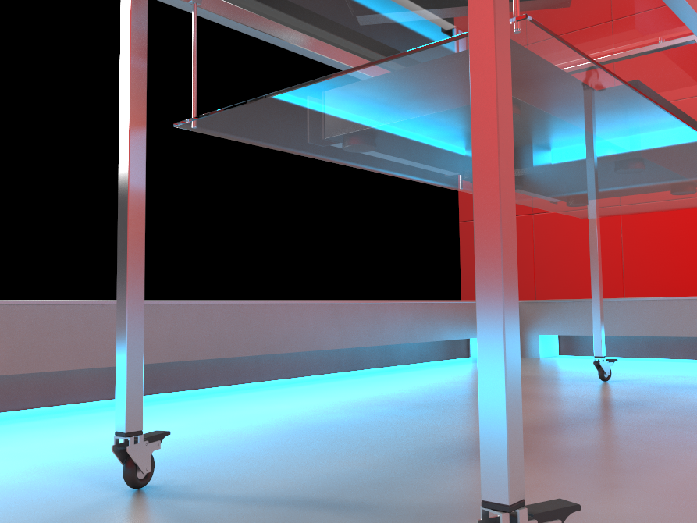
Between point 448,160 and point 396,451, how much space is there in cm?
49

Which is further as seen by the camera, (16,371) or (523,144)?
(16,371)

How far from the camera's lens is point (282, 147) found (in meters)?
1.07

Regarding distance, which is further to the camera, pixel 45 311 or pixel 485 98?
pixel 45 311

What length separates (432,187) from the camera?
4.05 meters

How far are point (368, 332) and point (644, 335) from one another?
1182mm

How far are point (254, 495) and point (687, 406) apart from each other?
3.54 ft

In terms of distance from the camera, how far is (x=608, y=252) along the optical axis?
3.62 m

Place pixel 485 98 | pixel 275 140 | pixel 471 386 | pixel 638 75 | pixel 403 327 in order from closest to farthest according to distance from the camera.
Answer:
pixel 485 98, pixel 275 140, pixel 638 75, pixel 471 386, pixel 403 327

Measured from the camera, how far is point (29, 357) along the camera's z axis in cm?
147

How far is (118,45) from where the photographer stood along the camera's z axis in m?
2.56

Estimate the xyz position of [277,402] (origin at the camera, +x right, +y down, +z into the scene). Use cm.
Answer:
(-17, 34, 170)

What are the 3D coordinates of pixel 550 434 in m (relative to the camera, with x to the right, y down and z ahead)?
(0.35, 0.30, 1.20)

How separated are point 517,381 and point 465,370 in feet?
6.50

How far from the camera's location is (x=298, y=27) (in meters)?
1.14

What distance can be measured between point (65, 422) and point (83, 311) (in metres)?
0.25

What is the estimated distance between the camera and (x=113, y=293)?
2.50 meters

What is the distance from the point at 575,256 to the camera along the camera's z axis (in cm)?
374

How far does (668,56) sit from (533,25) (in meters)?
0.80

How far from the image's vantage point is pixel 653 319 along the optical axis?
2689mm

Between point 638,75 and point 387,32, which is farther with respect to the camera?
point 638,75

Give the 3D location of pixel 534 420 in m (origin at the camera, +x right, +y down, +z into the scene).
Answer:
(0.37, 0.31, 1.36)

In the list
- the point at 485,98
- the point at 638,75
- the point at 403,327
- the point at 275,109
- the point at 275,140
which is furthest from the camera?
the point at 403,327
